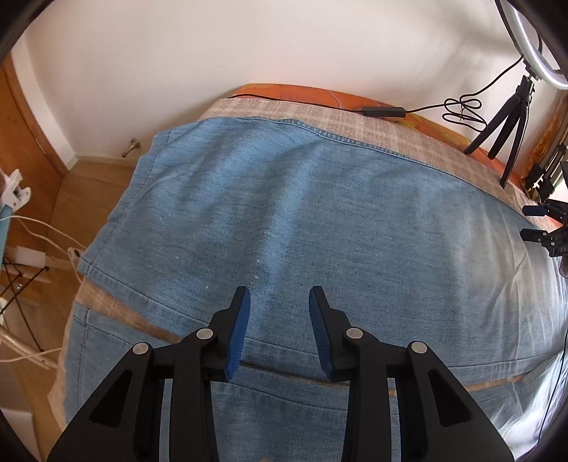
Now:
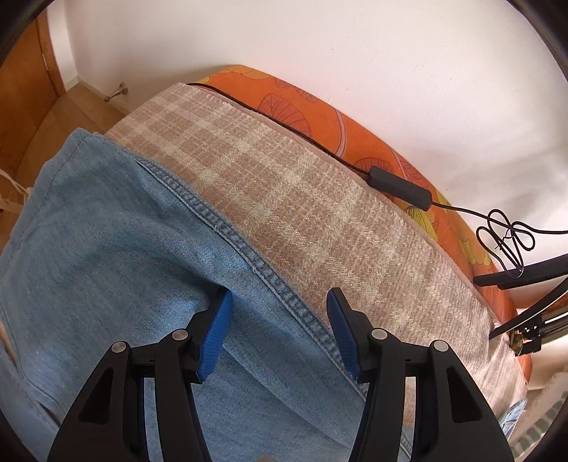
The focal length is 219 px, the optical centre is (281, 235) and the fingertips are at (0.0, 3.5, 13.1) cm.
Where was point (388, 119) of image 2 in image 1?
[359, 81]
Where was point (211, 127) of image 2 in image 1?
[264, 111]
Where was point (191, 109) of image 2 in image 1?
[243, 107]
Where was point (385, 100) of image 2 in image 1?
[353, 71]
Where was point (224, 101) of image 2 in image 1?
[261, 99]
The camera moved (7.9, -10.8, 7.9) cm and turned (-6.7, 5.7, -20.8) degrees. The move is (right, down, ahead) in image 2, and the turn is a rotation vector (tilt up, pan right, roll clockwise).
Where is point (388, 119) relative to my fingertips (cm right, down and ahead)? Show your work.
Same point in image 1: (359, 81)
Lens distortion: too large to triangulate
Estimated depth ≈ 20.1 cm
Right of the camera ≈ 12.2 cm
Down from the camera ≈ -13.2 cm
Offset = (right, down, depth) − fingertips = (12.2, -13.2, 20.1) − (0.0, 3.5, 13.1) = (12.2, -16.7, 7.0) cm
If I closed now, would that point be between the fingertips? no
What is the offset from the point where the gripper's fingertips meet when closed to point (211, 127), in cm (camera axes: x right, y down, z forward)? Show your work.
Same point in image 1: (264, 111)
Lens distortion: too large to triangulate
Estimated depth ≈ 16.1 cm
Right of the camera ≈ -5.9 cm
Down from the camera ≈ -9.1 cm
Offset = (right, down, depth) − fingertips = (-5.9, -9.1, 16.1) − (0.0, 3.5, 13.1) = (-5.9, -12.6, 3.0) cm
If I closed now, would that point be between the fingertips? no
